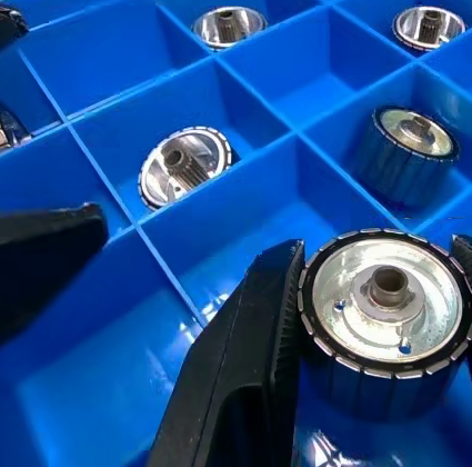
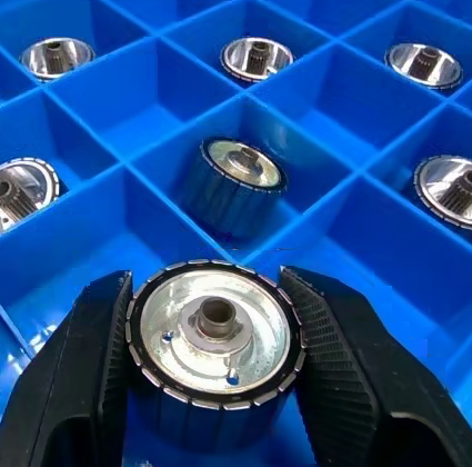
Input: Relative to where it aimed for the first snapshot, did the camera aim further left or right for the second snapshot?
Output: right
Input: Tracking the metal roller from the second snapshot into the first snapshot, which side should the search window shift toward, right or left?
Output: right
